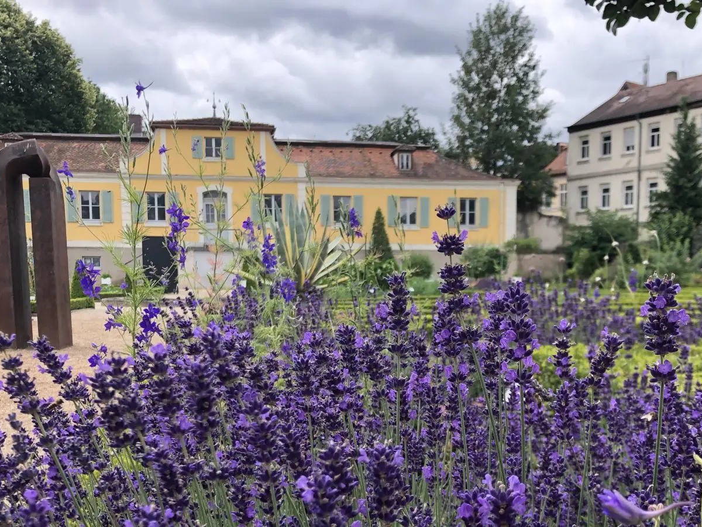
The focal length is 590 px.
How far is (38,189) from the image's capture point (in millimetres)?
6816

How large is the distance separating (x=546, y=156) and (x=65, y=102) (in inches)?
928

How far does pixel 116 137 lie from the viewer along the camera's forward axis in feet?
73.6

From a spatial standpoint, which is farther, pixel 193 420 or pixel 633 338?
pixel 633 338

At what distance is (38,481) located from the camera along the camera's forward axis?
5.99 feet

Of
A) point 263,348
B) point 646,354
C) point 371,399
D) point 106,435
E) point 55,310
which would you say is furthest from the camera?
point 55,310

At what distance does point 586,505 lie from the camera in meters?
2.49

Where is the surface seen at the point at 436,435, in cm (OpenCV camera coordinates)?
(29, 59, 201)

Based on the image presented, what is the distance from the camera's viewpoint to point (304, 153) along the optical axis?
81.8ft

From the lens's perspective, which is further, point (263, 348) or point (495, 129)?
point (495, 129)

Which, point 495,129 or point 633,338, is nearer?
point 633,338

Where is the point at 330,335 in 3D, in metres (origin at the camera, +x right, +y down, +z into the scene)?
(-0.16, 0.57, 4.66)

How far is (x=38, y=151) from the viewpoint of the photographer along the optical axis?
6.80 m

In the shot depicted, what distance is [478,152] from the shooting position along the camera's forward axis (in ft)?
97.7

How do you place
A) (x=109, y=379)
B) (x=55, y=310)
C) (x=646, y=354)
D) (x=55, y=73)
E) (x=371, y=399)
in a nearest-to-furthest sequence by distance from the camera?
1. (x=109, y=379)
2. (x=371, y=399)
3. (x=646, y=354)
4. (x=55, y=310)
5. (x=55, y=73)

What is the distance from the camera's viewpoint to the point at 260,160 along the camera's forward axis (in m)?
4.70

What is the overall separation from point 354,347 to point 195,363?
87 cm

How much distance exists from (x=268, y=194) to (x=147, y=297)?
18.7 meters

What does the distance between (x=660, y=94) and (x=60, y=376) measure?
1347 inches

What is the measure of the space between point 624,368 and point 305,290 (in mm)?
2833

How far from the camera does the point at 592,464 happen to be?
2.56 metres

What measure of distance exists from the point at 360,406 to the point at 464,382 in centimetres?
43

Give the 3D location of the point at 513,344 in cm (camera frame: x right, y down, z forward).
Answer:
(68, 34, 246)
